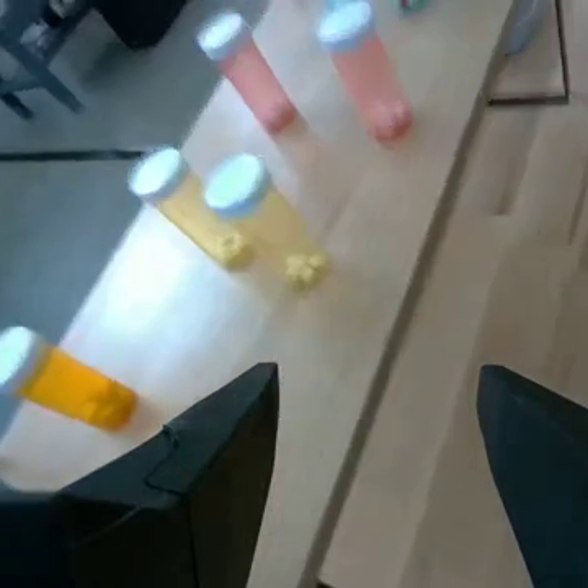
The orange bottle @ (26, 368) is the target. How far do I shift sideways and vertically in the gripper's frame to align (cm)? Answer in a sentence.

The alignment correction needed for the orange bottle @ (26, 368) in gripper coordinates is 13.0 cm to the left and 3.8 cm down.

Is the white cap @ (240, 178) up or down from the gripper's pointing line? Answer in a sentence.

For pointing at the white cap @ (240, 178), the required vertical shift in the end effector's frame is up.

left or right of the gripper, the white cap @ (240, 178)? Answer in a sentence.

The lateral correction needed for the white cap @ (240, 178) is to the left.

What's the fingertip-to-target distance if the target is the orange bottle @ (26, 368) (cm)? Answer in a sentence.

The straight-line distance between the gripper tips and the orange bottle @ (26, 368) is 15.8 cm.

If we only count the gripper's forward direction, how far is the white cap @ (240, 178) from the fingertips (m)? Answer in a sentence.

Moving straight along its axis, the tool tip reaches the level of the white cap @ (240, 178) after 0.102 m.

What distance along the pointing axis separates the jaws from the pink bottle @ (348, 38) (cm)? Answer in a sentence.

The fingertips would draw level with the pink bottle @ (348, 38) after a forward move of 14.8 cm.

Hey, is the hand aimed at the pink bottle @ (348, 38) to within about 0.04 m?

nope

